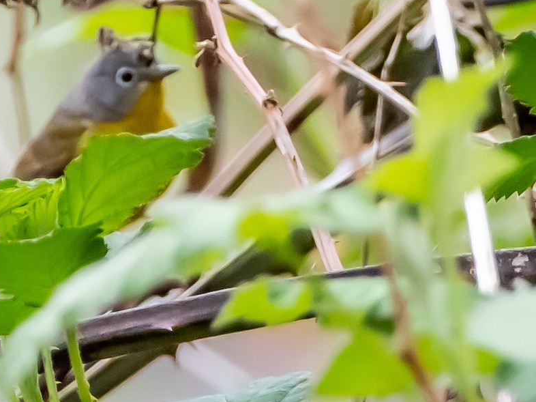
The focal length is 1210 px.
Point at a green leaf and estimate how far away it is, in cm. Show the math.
Location: (130, 272)
Endpoints: (3, 355), (241, 203)
Size in the image = √((241 - 3)² + (355 - 203)²) = 282 px
True size ≈ 6.6 cm
Depth = focal length · true size / size in the image = 1210 · 6.6 / 282 = 28.3 cm
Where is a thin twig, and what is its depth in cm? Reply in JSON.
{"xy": [322, 52], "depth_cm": 38.2}
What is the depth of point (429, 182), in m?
0.28
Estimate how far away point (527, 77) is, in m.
0.34
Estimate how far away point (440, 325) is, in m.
0.28
